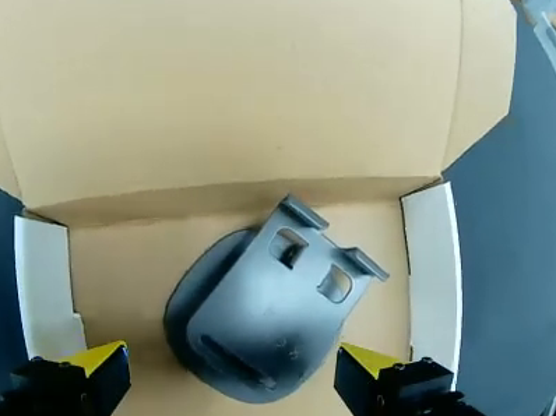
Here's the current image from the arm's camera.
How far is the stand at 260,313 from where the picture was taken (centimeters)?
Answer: 12 cm or so.
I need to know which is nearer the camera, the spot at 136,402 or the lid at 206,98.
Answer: Looks like the lid at 206,98.
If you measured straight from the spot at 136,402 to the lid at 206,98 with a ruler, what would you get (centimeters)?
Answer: It comes to 14 cm.
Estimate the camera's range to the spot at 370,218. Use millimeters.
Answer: It's 156 mm away.
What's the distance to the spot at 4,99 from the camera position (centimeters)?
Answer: 6 cm from the camera.
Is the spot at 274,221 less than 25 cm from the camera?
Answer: Yes.
